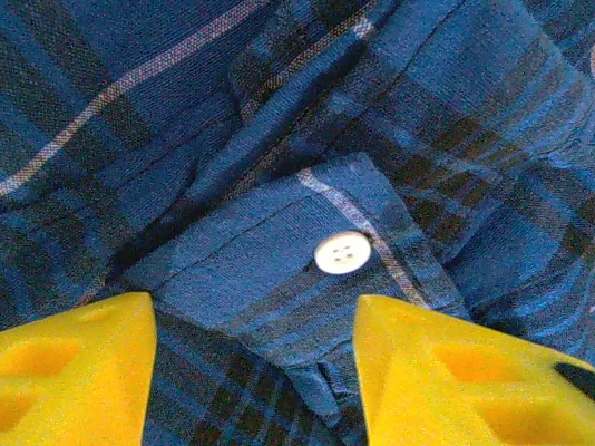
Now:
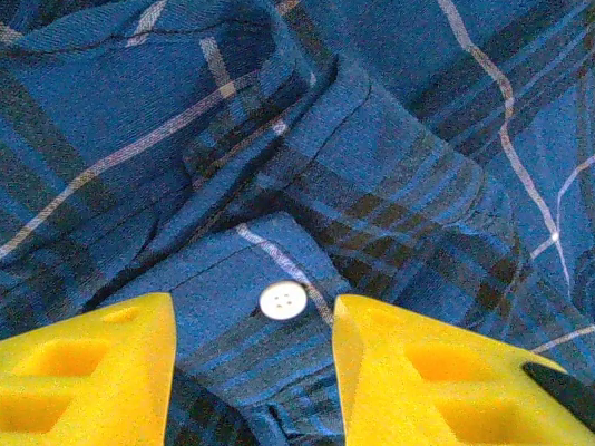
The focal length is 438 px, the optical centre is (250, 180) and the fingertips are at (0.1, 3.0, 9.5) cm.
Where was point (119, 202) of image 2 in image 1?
[152, 131]
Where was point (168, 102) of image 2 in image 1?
out of view
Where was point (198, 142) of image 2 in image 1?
[249, 52]
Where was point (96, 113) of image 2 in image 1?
[119, 0]
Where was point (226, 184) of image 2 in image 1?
[286, 110]
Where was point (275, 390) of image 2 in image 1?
[327, 349]
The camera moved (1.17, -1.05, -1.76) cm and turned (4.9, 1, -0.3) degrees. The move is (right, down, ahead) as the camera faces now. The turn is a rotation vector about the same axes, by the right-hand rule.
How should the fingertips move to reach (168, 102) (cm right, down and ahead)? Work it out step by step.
Match in image 1: out of view, so can't triangulate
Depth ≈ 10.7 cm
Right of the camera = (x - centre x) × depth / focal length = (168 - 250) × 10.7 / 438 = -2.0 cm
Down from the camera = (y - centre y) × depth / focal length = (102 - 180) × 10.7 / 438 = -1.9 cm
From the fingertips = (right, down, depth) - fingertips = (-2.0, -1.9, 10.7) - (0.1, 3.0, 9.5) = (-2.1, -4.9, 1.2) cm
Would closing now pinch that exact spot? no
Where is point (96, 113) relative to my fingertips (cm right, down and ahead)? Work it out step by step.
Match in image 1: (119, 0)
Lens distortion: small
With the camera's turn undone = (119, 0) rotated by (-4.9, -1, 0.3) degrees = (116, 41)
Disparity in y = 41 - 113 = -72 px
Pixels from centre = 41 - 180 = -139 px
Depth = (focal length × move down - pixels from centre × move ahead) / disparity = (438 × (-1.05) - (-139) × (-1.76)) / (-72) = (-459.9 - 244.64) / (-72) = -704.54 / (-72) = 9.8 cm
Right of the camera = (x - centre x) × depth / focal length = (96 - 250) × 9.8 / 438 = -3.4 cm
Down from the camera = (y - centre y) × depth / focal length = (113 - 180) × 9.8 / 438 = -1.5 cm
From the fingertips = (right, down, depth) - fingertips = (-3.4, -1.5, 9.8) - (0.1, 3.0, 9.5) = (-3.5, -4.5, 0.3) cm
Would closing now pinch that exact spot? no
